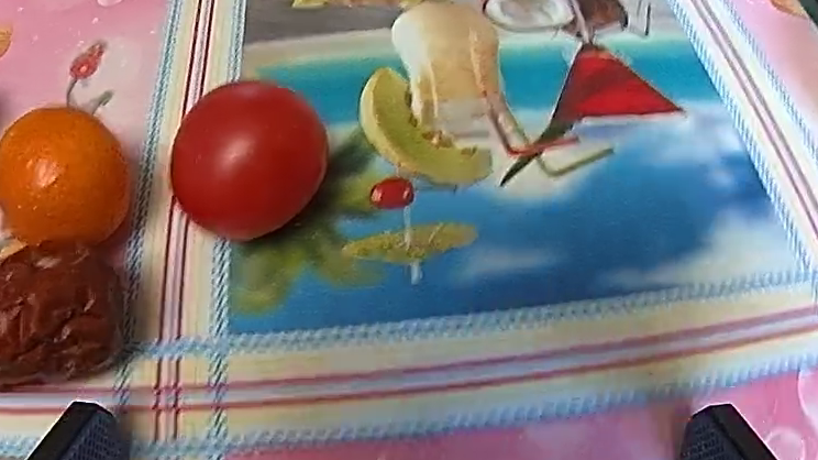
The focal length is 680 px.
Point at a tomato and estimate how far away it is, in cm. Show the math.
Pixel: (249, 152)
Opposite edges: (212, 232), (284, 88)
Size in pixels = sqrt((284 - 212)**2 + (232 - 88)**2) = 161 px
Real size ~ 3.0 cm
Distance = focal length * real size / size in pixels = 680 * 3.0 / 161 = 12.7 cm
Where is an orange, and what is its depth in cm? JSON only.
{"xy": [59, 176], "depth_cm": 11.5}
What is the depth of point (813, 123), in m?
0.156
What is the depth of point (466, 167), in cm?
14.7
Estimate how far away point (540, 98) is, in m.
0.159
